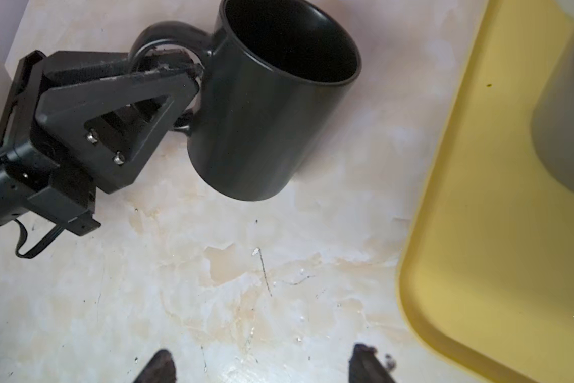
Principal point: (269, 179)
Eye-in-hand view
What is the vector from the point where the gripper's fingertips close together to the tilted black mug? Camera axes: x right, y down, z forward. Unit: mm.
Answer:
[2, -77, 79]
